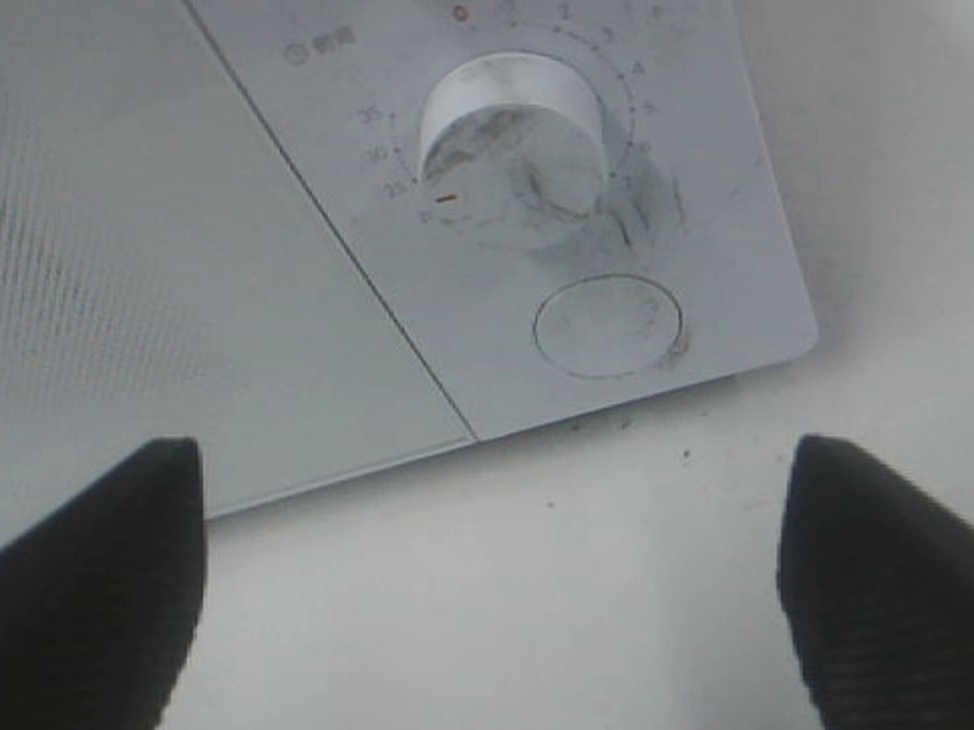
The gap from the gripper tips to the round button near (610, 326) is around 12.7 cm.
